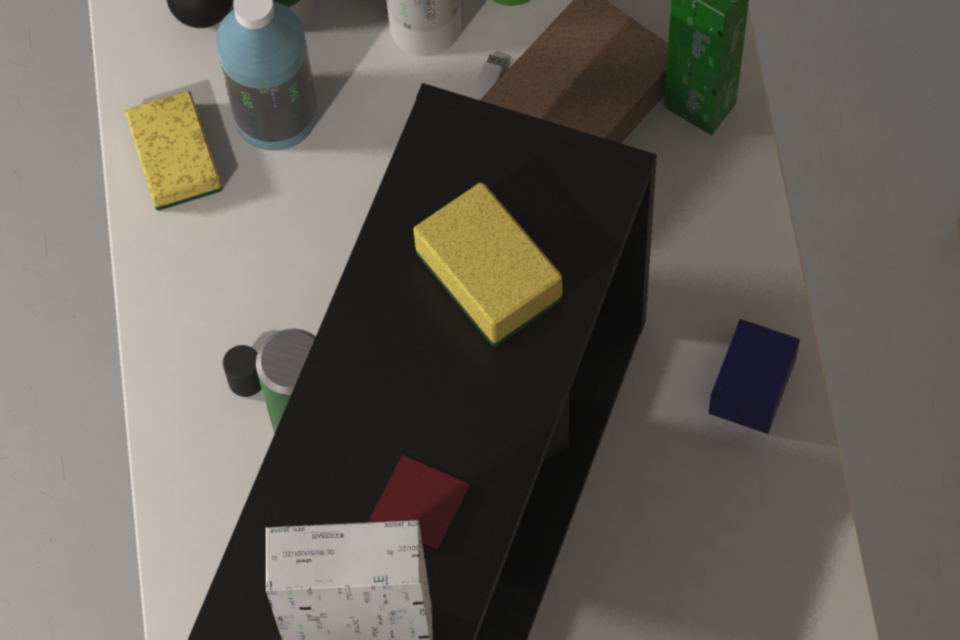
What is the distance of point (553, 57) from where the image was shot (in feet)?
7.056

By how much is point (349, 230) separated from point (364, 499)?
442 millimetres

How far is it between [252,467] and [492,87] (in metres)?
0.366

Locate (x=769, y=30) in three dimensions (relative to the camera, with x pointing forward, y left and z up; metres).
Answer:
(3.120, -0.342, 0.342)

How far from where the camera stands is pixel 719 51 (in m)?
2.038

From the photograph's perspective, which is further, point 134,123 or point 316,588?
point 134,123

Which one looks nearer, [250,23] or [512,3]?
[250,23]

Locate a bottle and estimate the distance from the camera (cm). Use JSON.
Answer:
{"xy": [267, 74], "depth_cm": 205.8}

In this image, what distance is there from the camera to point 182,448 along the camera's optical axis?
2.065 meters

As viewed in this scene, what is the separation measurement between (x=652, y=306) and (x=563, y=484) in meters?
0.171

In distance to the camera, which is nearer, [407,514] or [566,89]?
[407,514]

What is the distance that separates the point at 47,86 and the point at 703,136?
1.187m

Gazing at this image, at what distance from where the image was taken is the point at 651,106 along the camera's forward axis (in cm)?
216.8

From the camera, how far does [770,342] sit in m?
2.040

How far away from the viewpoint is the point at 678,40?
2.065m

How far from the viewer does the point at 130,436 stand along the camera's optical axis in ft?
6.792

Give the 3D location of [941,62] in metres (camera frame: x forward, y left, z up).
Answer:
(3.096, -0.540, 0.301)

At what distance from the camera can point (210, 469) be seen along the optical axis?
205.7 centimetres
